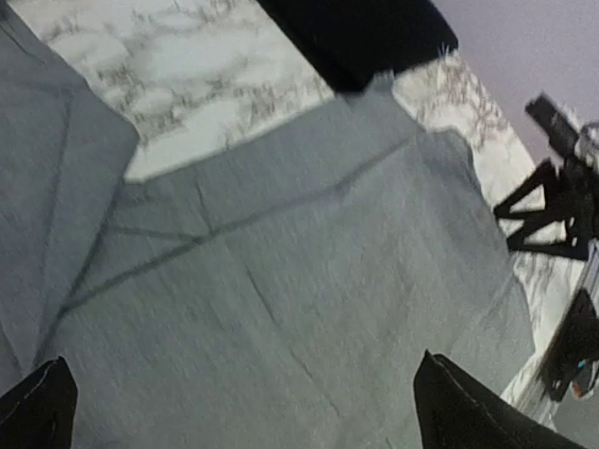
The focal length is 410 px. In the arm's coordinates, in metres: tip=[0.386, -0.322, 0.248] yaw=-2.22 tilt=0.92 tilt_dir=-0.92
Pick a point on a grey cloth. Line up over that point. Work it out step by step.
Grey cloth: at (239, 304)
Going straight down, the gripper lands at: (148, 364)
Offset right in the picture ≈ 0.073 m
Offset up in the picture ≈ 0.051 m
Picture right, in the arm's axes = (cos(yaw), sin(yaw)) = (cos(-2.22), sin(-2.22)) = (-0.605, -0.797)
Picture up, in the arm's axes = (-sin(yaw), cos(yaw)) = (0.797, -0.605)
Move = offset right · picture right + offset up · picture up = 0.073 · (-0.605, -0.797) + 0.051 · (0.797, -0.605) = (-0.004, -0.089) m
Goal = tip + move = (0.386, -0.322) + (-0.004, -0.089) = (0.382, -0.411) m
Distance to move = √((-0.004)² + (-0.089)²) = 0.089 m
Lined up before moving (within 0.02 m)? 0.089 ≥ 0.02, so no
